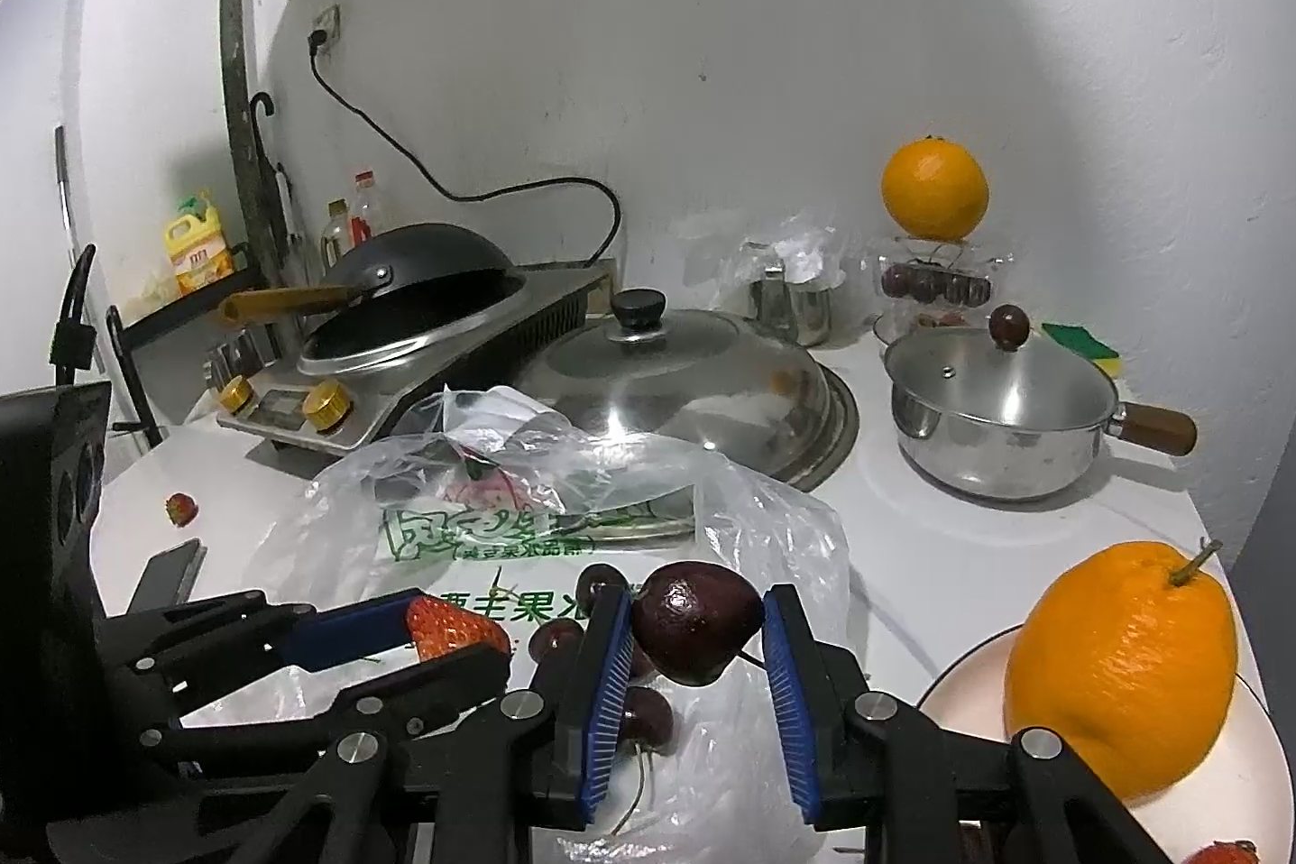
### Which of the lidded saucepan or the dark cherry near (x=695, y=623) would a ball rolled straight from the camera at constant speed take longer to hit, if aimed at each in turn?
The lidded saucepan

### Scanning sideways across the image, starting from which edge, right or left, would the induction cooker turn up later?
Right

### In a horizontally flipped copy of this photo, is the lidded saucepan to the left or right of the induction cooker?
Left

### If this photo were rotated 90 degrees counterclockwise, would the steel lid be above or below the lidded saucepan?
Below

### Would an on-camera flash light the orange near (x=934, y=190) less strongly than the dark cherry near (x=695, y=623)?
Yes

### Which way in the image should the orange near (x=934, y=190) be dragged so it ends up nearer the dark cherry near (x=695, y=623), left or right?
Left

